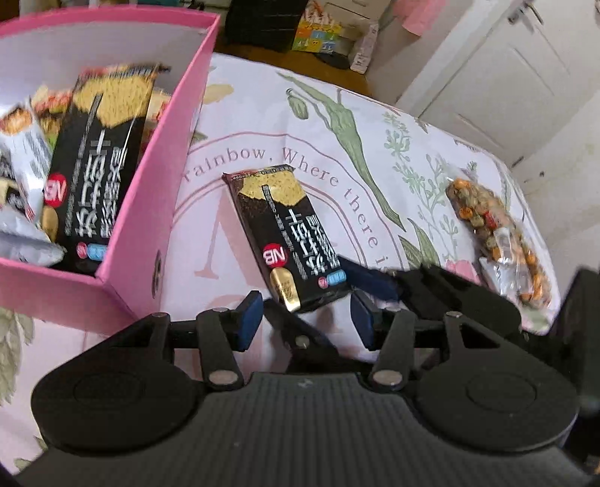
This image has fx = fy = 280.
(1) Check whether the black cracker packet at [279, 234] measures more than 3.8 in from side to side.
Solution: no
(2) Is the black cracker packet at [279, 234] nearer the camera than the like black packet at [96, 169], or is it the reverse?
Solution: the like black packet
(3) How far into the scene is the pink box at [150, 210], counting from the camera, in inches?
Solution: 3.7 in
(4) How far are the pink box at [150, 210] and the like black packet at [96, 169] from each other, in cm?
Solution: 4.5 cm
